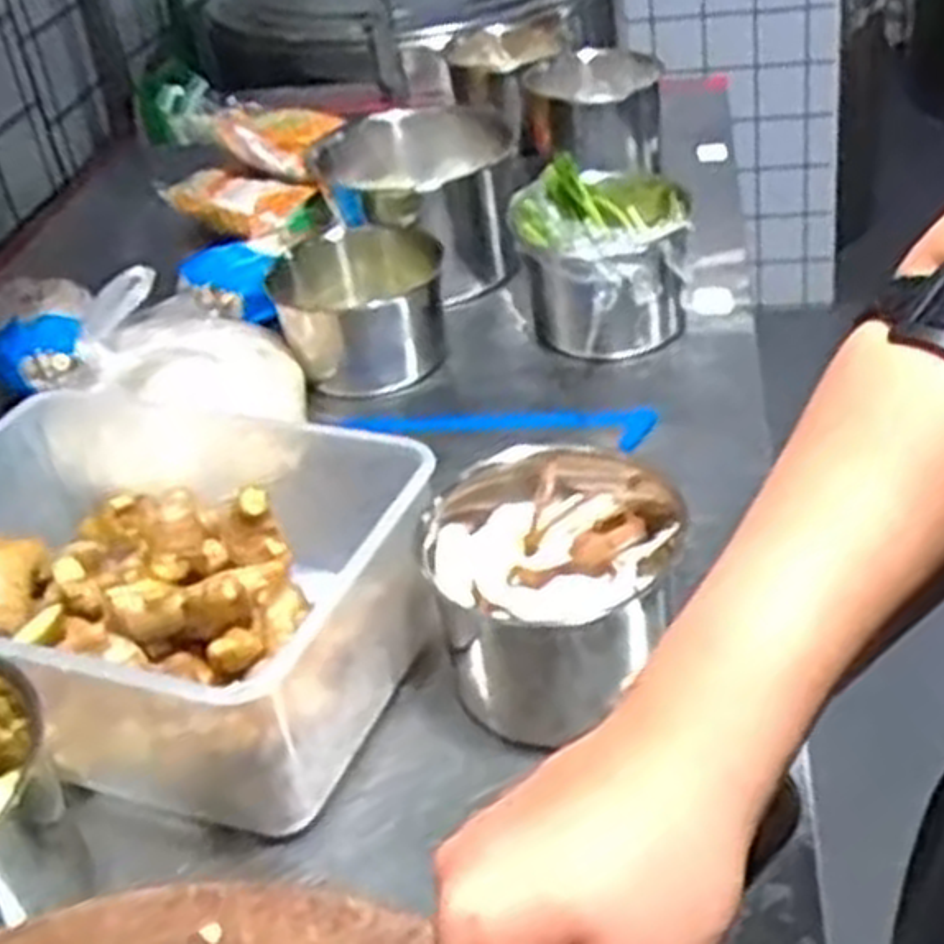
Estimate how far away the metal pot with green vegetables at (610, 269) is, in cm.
103.4
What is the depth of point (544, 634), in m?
0.672
